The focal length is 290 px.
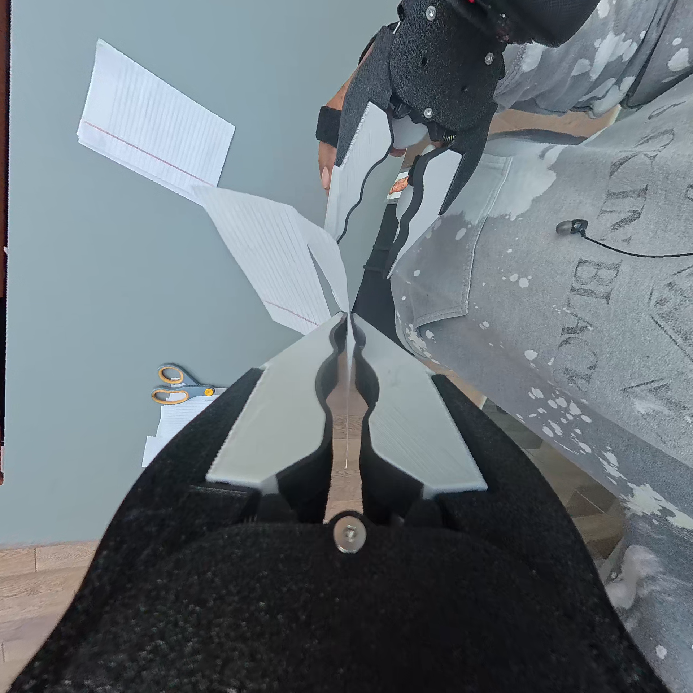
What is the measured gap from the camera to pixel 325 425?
7.8cm

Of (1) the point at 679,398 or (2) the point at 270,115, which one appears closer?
(1) the point at 679,398

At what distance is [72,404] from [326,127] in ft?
2.198

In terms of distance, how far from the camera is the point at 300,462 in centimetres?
6.8

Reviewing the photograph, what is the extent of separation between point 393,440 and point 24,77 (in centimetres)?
67.0

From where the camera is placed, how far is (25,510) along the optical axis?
599 mm

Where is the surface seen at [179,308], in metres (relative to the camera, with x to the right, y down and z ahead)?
(-0.318, -0.073, 0.555)

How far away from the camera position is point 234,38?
445 millimetres

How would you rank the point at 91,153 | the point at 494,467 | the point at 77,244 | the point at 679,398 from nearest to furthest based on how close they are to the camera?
the point at 494,467
the point at 679,398
the point at 91,153
the point at 77,244

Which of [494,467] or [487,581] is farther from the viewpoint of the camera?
[494,467]

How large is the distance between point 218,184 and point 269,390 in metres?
0.547

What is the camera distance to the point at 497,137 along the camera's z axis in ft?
1.323

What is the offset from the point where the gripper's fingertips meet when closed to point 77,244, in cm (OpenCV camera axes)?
(-43.8, -15.1, 32.0)

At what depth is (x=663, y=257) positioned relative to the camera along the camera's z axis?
9.10 inches

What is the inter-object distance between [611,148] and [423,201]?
0.763ft

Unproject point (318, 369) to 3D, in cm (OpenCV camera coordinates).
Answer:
(-1.0, 0.8, 9.8)

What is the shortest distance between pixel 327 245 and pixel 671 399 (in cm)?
30.1

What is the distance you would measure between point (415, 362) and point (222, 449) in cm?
6.5

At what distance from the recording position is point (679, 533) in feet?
0.885

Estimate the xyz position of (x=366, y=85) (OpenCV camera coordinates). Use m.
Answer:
(0.012, -0.160, 0.178)

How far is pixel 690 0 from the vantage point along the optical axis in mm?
254

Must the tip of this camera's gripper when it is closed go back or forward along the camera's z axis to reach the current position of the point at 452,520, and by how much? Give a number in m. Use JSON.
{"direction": "back", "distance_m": 0.095}

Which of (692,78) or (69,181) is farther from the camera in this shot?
(69,181)

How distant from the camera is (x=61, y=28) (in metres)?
0.387

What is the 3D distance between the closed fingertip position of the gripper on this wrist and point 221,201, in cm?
9.3

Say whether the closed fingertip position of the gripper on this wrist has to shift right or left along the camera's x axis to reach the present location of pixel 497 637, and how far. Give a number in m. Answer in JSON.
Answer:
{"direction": "right", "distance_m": 0.021}

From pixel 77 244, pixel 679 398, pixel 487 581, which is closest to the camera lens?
pixel 487 581
